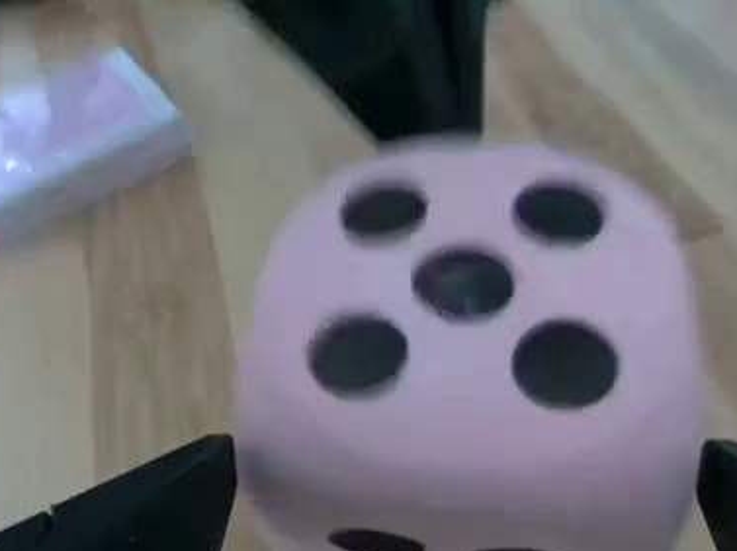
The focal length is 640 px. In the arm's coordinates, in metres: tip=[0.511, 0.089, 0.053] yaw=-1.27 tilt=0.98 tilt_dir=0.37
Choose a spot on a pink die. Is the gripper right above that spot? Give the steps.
Pink die: pixel (470, 393)
Going straight down, the gripper lands at: (473, 461)
Gap right in the picture ~ 0.000 m
Gap up in the picture ~ 0.003 m
Picture right, in the arm's axes = (cos(yaw), sin(yaw)) = (cos(-1.27), sin(-1.27)) = (0.296, -0.955)
Picture up, in the arm's axes = (-sin(yaw), cos(yaw)) = (0.955, 0.296)
Move = gap right * picture right + gap up * picture up = 0.000 * (0.296, -0.955) + 0.003 * (0.955, 0.296) = (0.003, 0.001) m
Goal = tip + move = (0.511, 0.089) + (0.003, 0.001) = (0.514, 0.090) m
Length of the move = sqrt(0.003**2 + 0.001**2) = 0.003 m
Lined up (within 0.02 m)? 0.003 < 0.02, so yes
